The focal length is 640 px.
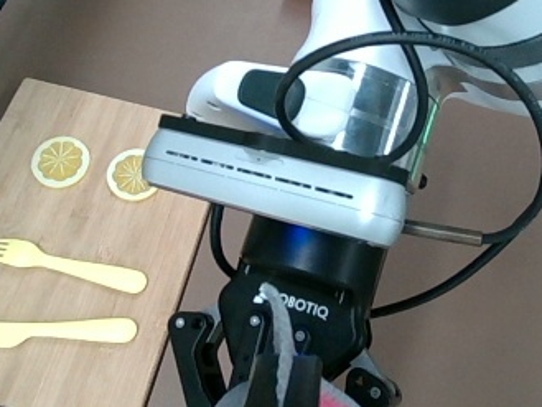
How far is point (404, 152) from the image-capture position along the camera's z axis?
289 millimetres

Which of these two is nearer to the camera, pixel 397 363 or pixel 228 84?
pixel 228 84

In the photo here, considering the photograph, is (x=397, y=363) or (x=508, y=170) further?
(x=508, y=170)

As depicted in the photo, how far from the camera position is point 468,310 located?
68.5 centimetres

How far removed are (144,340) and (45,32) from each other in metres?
0.411

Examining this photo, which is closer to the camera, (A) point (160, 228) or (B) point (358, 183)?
(B) point (358, 183)

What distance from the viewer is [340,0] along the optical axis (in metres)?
0.311

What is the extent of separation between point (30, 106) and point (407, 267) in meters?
0.463

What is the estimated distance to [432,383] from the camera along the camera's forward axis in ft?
2.136

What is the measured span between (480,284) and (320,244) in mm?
451

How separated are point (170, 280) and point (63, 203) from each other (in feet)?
0.473

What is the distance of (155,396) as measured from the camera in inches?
24.76

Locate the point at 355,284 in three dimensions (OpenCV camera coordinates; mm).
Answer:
(40, 38, 306)

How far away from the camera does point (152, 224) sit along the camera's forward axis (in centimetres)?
69.0

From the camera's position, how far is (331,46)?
286 millimetres

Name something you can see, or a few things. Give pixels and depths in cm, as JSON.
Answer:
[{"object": "cloth", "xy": [284, 363], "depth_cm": 16.0}]

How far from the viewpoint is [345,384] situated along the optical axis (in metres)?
0.314

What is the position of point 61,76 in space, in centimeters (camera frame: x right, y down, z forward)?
(-24.8, -15.2, 77.4)
